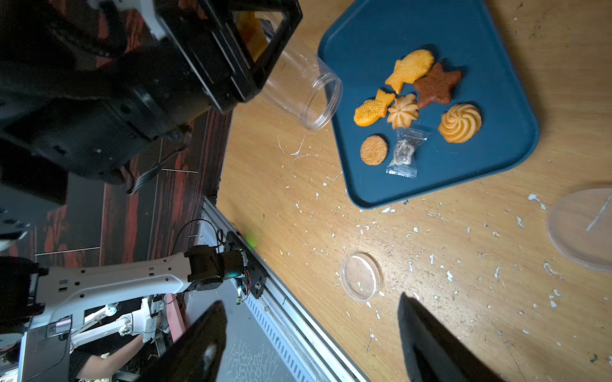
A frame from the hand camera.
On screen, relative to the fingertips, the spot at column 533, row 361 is lower.
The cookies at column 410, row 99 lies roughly 28.0 cm from the fingertips.
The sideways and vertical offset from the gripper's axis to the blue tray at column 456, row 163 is 17.2 cm to the right and 0.0 cm up.
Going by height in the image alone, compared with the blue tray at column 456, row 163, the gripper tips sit lower.
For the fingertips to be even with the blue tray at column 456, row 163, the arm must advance 17.8 cm.
